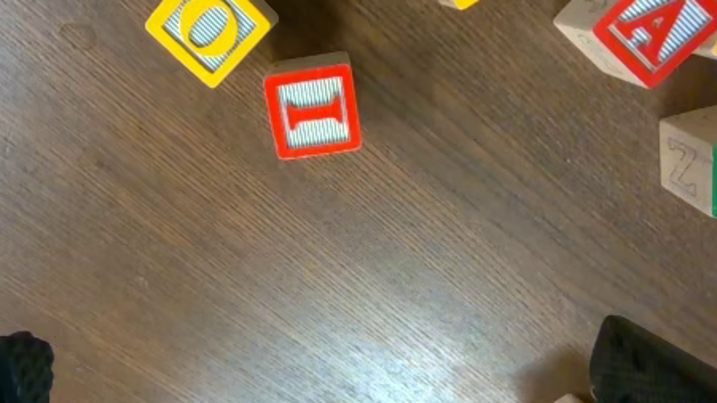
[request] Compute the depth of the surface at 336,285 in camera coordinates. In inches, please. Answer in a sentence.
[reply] Seen from the camera, the surface at 336,285 lies at a depth of 9.3 inches.
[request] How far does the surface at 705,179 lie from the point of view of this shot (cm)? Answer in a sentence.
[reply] The camera sees the surface at 705,179 at a depth of 19.4 centimetres.
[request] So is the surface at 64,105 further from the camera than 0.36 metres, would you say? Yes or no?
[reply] no
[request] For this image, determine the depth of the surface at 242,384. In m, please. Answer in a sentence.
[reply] The camera sees the surface at 242,384 at a depth of 0.259 metres.
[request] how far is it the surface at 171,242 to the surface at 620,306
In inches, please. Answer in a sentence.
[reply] A straight line from the surface at 171,242 to the surface at 620,306 would be 8.0 inches long.
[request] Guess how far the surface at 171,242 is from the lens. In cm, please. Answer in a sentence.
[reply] The surface at 171,242 lies at roughly 22.5 centimetres from the camera.
